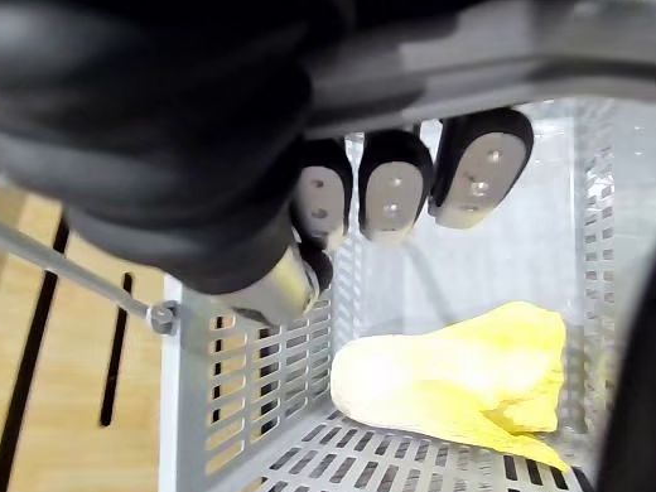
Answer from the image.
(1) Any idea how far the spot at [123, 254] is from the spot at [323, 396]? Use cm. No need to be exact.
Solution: 30 centimetres
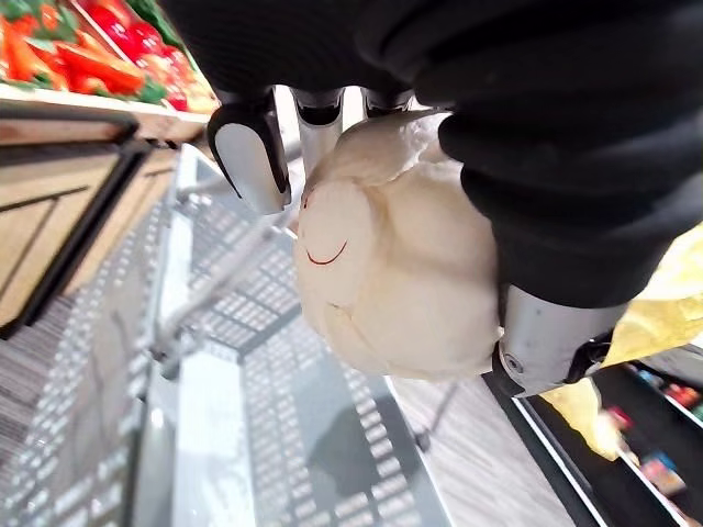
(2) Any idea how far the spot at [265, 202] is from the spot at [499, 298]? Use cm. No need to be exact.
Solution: 9 centimetres
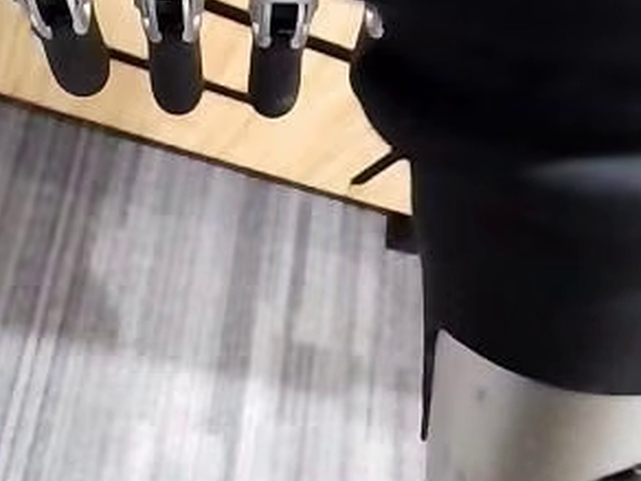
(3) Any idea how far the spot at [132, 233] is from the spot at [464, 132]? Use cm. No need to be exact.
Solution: 61 centimetres
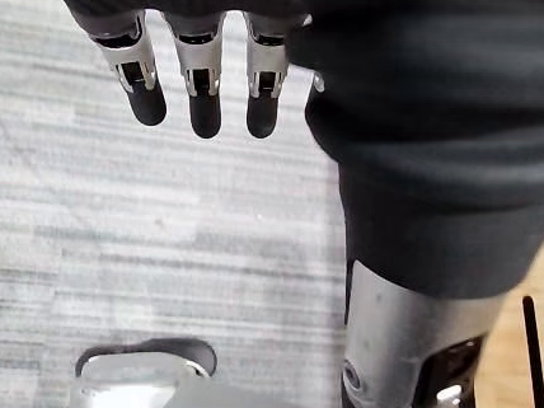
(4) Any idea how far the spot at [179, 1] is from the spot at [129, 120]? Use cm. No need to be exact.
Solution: 60 centimetres
